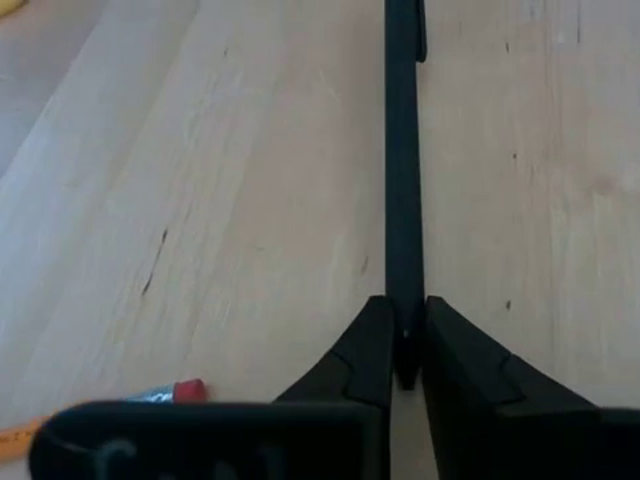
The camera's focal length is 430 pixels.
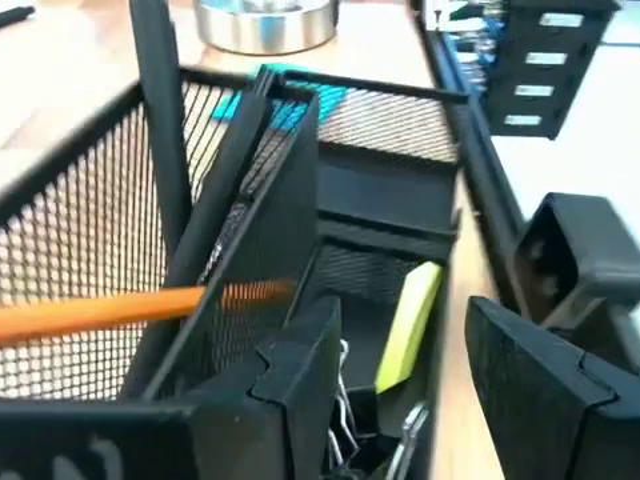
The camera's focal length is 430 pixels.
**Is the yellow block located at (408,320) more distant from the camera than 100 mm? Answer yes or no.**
Yes.

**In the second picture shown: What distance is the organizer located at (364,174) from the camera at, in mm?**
265 mm.

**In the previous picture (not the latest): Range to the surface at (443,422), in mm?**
70 mm.

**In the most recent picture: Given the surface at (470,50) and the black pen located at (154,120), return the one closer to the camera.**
The black pen located at (154,120).

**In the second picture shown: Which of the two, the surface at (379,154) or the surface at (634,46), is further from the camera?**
The surface at (634,46).

